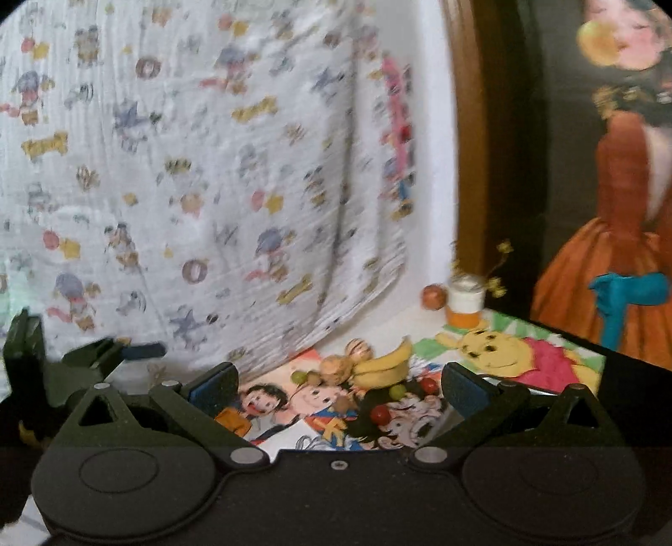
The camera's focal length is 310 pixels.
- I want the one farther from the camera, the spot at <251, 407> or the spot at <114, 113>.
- The spot at <251, 407>.
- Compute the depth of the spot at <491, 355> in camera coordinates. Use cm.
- 56.8 centimetres.
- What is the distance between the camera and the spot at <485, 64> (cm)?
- 52.2 centimetres.
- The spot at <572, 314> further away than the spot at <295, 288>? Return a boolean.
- True
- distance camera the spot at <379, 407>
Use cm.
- 44.5 centimetres.
